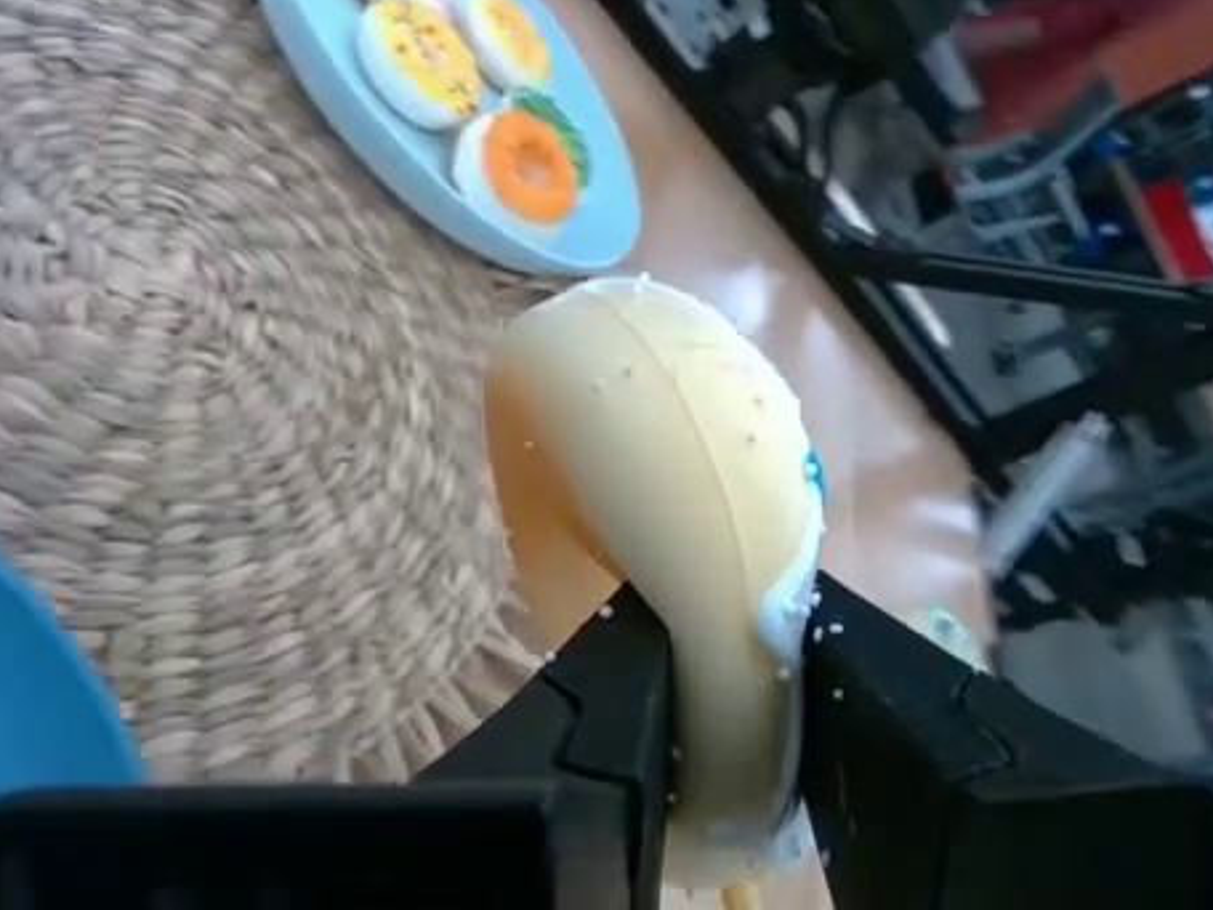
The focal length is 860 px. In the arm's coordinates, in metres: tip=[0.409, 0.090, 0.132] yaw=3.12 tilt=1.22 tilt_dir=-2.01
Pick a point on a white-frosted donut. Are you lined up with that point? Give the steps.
White-frosted donut: pixel (671, 485)
Where the gripper would land if lowered vertically: (228, 798)
Offset right in the image ≈ -0.024 m (as if seen from straight overhead; perspective puts the point's pixel right of the landing spot)
Offset up in the image ≈ -0.003 m
Image right, in the arm's axes = (cos(yaw), sin(yaw)) = (cos(3.12), sin(3.12)) = (-1.000, 0.022)
Image up, in the arm's axes = (-sin(yaw), cos(yaw)) = (-0.022, -1.000)
Move = offset right × image right + offset up × image up = -0.024 × (-1.000, 0.022) + (-0.003) × (-0.022, -1.000) = (0.024, 0.002) m
Goal = tip + move = (0.409, 0.090) + (0.024, 0.002) = (0.433, 0.092) m
Distance to move = √(0.024² + 0.002²) = 0.024 m
Lined up (within 0.02 m)? 0.024 ≥ 0.02, so no
